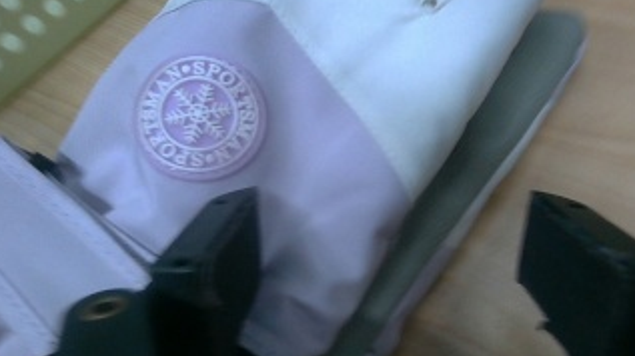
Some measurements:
Tell me which of the round snowflake emblem and the perforated basket sits nearer to the lens.
round snowflake emblem
Planning a pinch grasp on the round snowflake emblem: how wide is it in cm? Just the number.
2.7
